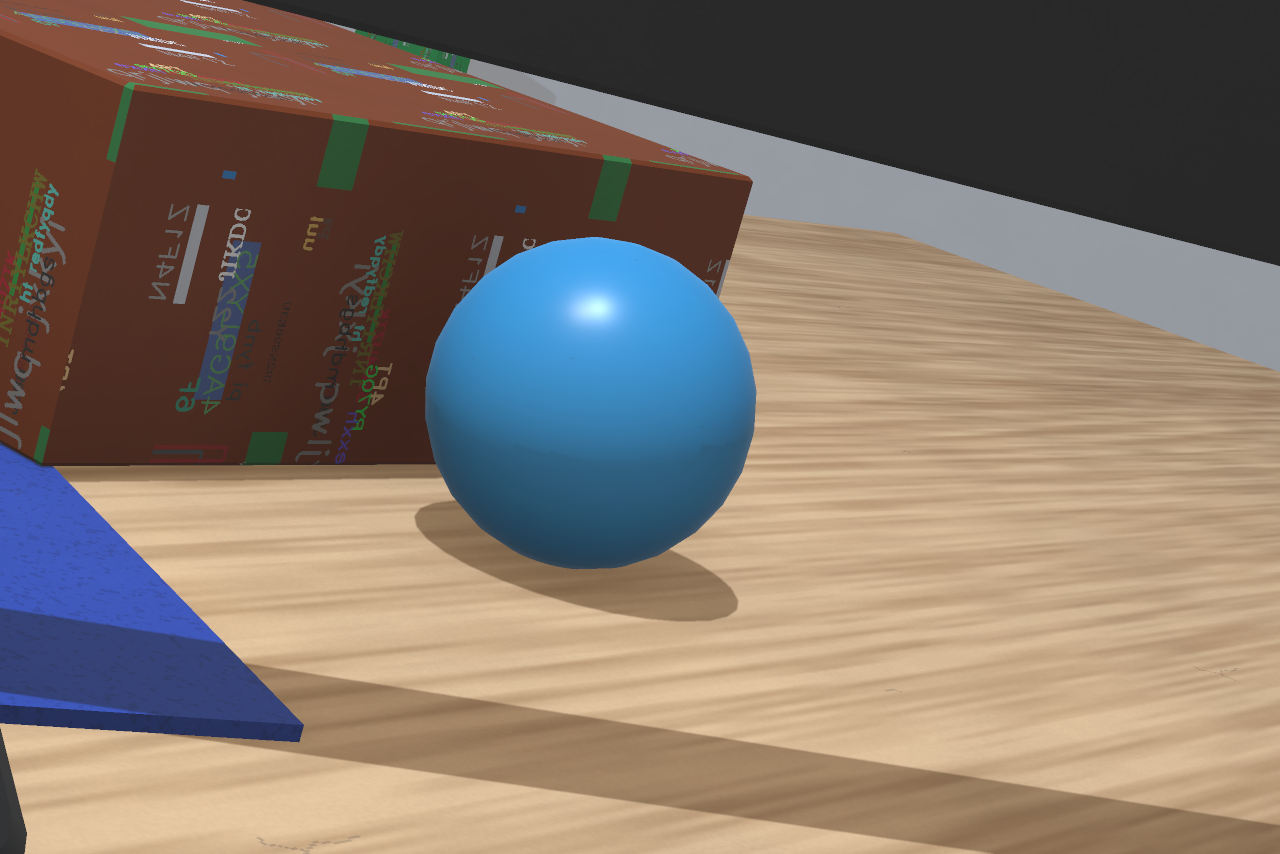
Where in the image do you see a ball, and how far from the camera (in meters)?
[590, 403], 0.418 meters

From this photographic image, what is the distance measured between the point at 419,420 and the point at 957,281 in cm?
59.0

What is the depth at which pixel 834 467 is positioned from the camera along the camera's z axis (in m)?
0.602

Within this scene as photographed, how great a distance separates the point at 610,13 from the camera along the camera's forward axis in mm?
310

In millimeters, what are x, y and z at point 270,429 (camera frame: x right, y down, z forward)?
(-63, 0, 447)

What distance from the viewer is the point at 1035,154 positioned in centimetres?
33.3

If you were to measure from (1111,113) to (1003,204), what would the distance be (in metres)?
3.099

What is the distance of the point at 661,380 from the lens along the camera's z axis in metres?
0.421

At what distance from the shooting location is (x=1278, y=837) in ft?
1.356

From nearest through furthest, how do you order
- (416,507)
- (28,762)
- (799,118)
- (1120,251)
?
(28,762) → (799,118) → (416,507) → (1120,251)

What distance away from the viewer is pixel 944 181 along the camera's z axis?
11.145 feet

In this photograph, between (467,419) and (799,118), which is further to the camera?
(467,419)

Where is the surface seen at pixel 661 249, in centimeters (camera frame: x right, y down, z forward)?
(0.4, -3.5, 51.5)

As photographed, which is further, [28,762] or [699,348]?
[699,348]

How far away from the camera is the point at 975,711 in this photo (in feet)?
1.427

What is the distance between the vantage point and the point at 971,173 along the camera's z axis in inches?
13.03

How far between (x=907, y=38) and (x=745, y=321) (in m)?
0.457

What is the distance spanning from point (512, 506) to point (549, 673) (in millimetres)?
46
